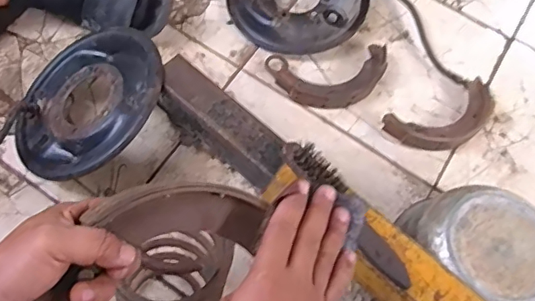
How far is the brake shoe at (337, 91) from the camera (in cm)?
98.4
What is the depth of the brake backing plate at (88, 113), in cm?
83.2
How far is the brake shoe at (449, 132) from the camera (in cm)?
94.9
